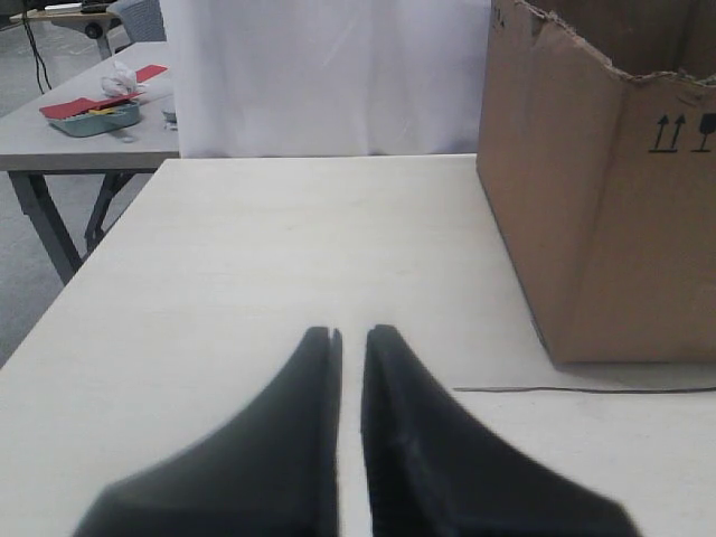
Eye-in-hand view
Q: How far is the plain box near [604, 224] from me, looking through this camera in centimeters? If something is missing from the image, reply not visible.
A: around 29.3cm
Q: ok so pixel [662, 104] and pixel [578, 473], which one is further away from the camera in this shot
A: pixel [578, 473]
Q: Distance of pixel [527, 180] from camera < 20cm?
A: no
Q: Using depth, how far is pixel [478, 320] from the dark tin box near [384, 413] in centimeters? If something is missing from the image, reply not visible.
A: not visible
